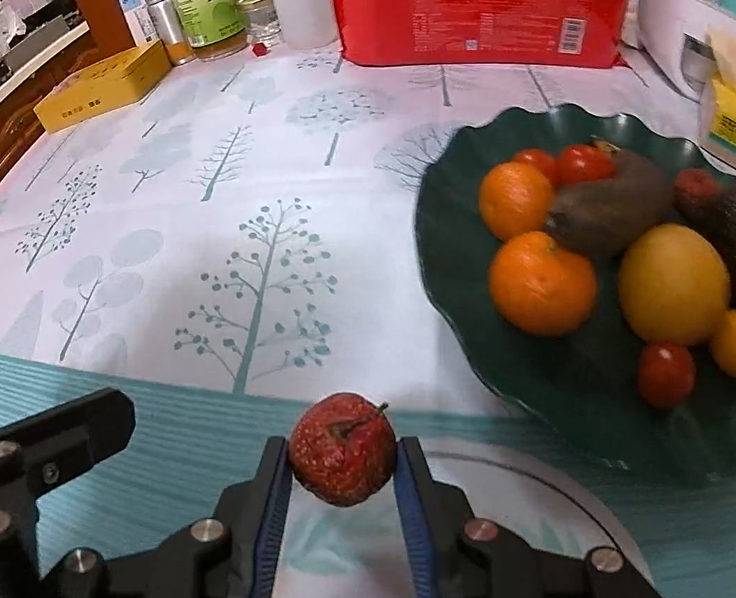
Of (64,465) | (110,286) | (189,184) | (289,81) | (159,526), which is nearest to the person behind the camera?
(64,465)

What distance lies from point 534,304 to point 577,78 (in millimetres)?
304

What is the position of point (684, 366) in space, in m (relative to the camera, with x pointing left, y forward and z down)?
(-0.128, 0.136, 0.023)

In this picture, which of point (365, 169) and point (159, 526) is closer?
point (159, 526)

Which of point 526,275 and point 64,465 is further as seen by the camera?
point 526,275

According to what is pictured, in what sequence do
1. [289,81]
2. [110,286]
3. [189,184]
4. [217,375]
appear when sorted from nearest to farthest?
[217,375], [110,286], [189,184], [289,81]

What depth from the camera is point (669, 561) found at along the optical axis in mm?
114

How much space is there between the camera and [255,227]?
243mm

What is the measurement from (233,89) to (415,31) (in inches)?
7.26

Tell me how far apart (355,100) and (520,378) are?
26.5 centimetres

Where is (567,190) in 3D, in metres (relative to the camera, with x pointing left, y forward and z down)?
(-0.077, 0.149, -0.043)

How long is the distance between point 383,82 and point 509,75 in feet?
0.375

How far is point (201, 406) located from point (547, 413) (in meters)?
0.145

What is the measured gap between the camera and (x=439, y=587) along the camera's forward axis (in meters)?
0.062

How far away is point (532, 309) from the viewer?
15.4 centimetres

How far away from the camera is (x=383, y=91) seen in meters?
0.327

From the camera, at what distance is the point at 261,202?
0.840 feet

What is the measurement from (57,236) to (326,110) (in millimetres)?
241

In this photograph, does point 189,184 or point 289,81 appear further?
point 289,81

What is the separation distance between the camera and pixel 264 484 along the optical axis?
3.45 inches

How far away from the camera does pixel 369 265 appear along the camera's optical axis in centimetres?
21.5

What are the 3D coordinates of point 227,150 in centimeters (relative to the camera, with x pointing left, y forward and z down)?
(10.5, 30.1, -11.5)

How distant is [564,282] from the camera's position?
0.495 feet
